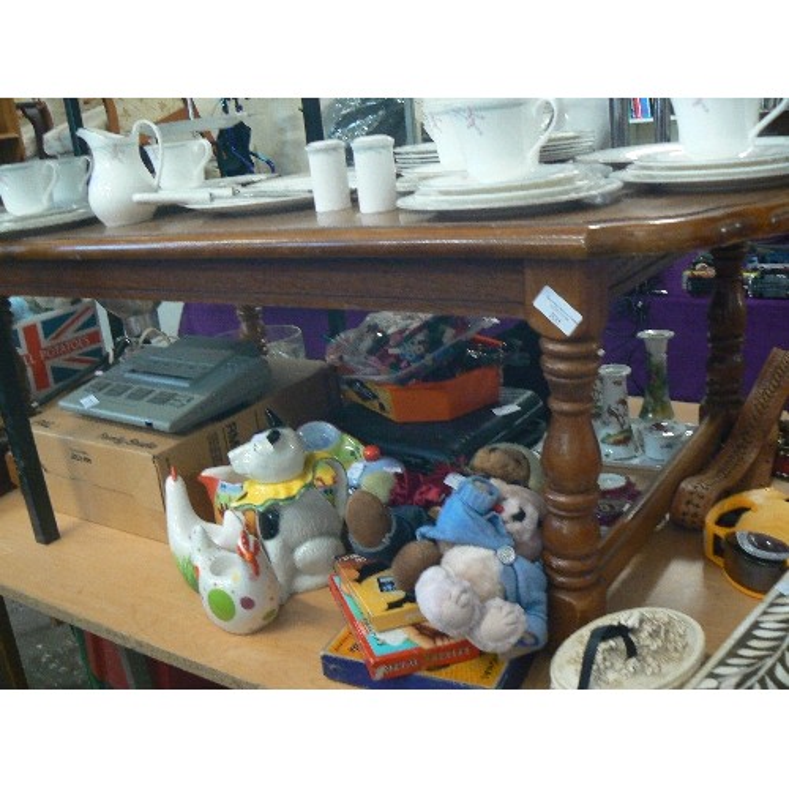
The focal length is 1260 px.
How long is the brown cardboard box at <145, 456>, as best you can tell? Reply in plain English. The maximum extent of the brown cardboard box at <145, 456> is roughly 1.3 feet.
Please work out how wide the cat teapot at <284, 504> is. Reply in plain English. The breadth of the cat teapot at <284, 504> is about 0.6 feet.
How far does the board game box at <430, 679> lie from the point of view of this shot? Reply in plain English. The image puts the board game box at <430, 679> at a depth of 4.1 feet.
